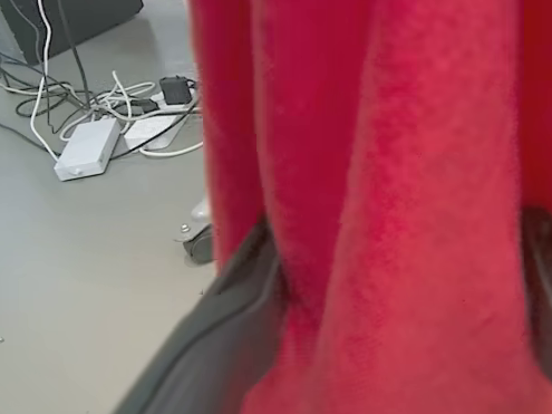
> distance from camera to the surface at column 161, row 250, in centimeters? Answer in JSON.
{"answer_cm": 99.7}
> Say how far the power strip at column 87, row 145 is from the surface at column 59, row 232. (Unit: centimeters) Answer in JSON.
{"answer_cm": 27.3}
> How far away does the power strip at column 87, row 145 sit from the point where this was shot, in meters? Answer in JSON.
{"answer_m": 1.311}
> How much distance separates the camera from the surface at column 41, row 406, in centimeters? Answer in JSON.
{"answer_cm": 79.1}
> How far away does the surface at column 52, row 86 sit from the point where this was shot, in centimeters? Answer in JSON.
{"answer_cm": 169.4}
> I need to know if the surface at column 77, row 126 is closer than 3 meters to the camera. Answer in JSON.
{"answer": true}
